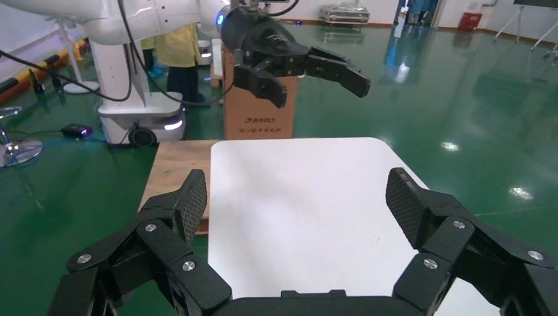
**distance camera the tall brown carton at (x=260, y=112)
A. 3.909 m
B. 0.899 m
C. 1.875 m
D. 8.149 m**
C.

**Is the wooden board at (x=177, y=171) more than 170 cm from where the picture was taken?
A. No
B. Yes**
B.

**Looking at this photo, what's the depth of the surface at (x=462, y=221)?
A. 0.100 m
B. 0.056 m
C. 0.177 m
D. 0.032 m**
A.

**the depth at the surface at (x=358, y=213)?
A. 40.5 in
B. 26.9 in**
B.

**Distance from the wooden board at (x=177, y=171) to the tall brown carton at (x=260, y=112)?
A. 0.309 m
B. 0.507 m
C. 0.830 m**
C.

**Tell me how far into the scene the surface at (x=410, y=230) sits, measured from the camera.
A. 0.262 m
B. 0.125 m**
B.

